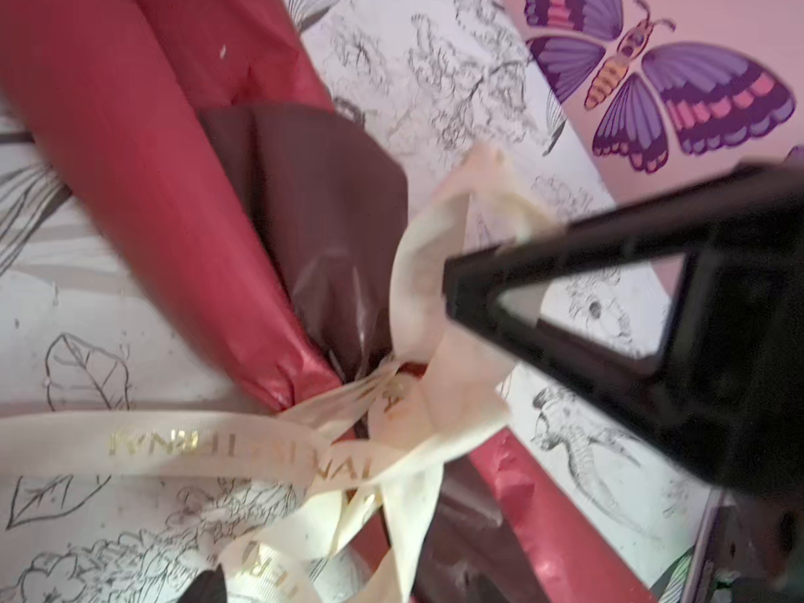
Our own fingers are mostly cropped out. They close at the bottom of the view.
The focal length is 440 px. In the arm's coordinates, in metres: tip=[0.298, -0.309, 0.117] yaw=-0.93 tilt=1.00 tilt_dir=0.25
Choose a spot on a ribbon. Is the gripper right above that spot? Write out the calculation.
Ribbon: at (215, 445)
Going straight down, the gripper lands at: (204, 585)
Gap right in the image ≈ -0.002 m
Gap up in the image ≈ 0.050 m
Image right, in the arm's axes = (cos(yaw), sin(yaw)) = (cos(-0.93), sin(-0.93)) = (0.598, -0.802)
Image up, in the arm's axes = (-sin(yaw), cos(yaw)) = (0.802, 0.598)
Move = gap right × image right + gap up × image up = -0.002 × (0.598, -0.802) + 0.050 × (0.802, 0.598) = (0.039, 0.032) m
Target = tip + move = (0.298, -0.309) + (0.039, 0.032) = (0.337, -0.277) m
Length of the move = √(0.039² + 0.032²) = 0.050 m
Lined up (within 0.02 m)? 0.050 ≥ 0.02, so no
